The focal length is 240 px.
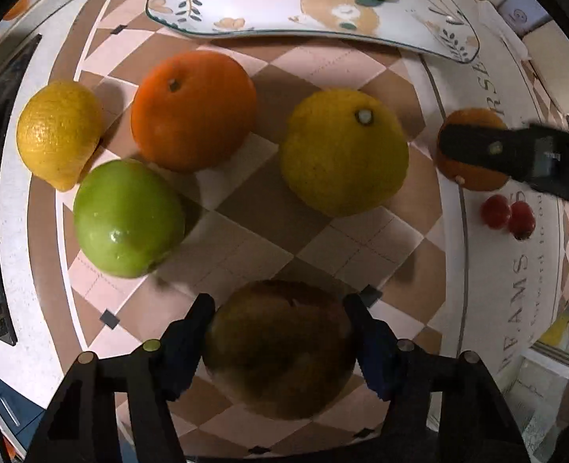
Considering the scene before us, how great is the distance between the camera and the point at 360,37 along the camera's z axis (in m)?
0.104

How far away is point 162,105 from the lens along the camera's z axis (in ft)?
0.242

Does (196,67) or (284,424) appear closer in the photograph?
(196,67)

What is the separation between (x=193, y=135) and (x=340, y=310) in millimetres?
89

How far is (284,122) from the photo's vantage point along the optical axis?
0.122m

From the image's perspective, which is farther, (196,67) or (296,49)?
(296,49)

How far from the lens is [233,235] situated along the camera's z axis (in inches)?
4.67

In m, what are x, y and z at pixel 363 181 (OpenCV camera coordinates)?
(0.028, -0.018, 0.082)

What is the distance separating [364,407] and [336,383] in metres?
0.077

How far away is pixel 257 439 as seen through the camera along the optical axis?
115 millimetres

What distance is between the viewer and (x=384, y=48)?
12.7 centimetres

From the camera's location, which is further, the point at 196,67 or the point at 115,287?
the point at 115,287

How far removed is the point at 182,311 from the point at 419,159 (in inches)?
6.39

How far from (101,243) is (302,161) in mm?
83

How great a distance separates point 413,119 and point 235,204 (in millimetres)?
122

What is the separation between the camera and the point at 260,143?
0.396 feet

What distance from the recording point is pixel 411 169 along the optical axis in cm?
12.6

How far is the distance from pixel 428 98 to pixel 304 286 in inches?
6.01

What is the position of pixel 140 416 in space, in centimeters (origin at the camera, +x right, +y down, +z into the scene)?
(-3.6, 4.7, 3.9)

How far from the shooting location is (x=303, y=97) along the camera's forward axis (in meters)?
0.123

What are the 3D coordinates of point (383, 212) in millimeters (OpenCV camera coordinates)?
(54, -10, 124)
